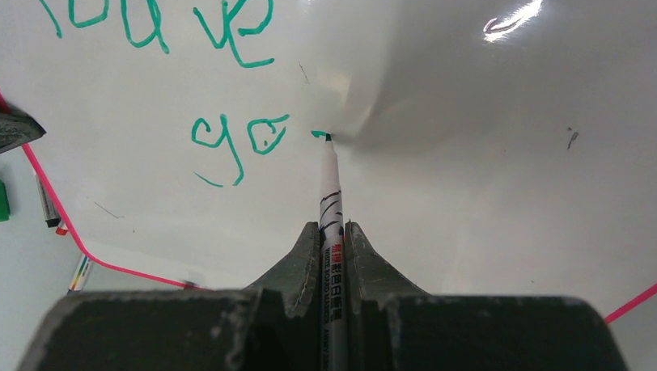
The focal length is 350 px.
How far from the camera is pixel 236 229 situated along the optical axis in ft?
0.83

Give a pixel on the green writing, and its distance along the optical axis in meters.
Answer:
(233, 43), 0.161 meters

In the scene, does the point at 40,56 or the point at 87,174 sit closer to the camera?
the point at 40,56

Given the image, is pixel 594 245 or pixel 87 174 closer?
pixel 594 245

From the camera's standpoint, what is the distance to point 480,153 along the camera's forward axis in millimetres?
175

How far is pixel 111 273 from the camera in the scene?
0.34 m

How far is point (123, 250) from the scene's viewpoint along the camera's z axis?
301mm

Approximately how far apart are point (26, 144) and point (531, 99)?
0.988 ft

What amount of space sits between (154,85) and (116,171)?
84 mm

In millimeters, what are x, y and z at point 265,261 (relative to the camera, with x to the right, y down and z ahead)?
(-49, 59, 272)

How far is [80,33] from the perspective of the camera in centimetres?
17.1

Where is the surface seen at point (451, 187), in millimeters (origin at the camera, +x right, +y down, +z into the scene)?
(68, 1, 191)

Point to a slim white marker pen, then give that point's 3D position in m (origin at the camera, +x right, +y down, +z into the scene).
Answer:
[331,188], at (0.001, 0.001, 0.150)

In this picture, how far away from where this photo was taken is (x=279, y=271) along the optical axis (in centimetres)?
9.1

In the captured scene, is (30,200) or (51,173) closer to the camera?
(51,173)

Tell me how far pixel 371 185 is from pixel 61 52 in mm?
177

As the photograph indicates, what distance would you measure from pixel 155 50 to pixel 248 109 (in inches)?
2.01

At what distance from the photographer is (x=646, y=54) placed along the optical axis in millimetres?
134

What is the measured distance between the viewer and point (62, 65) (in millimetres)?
186
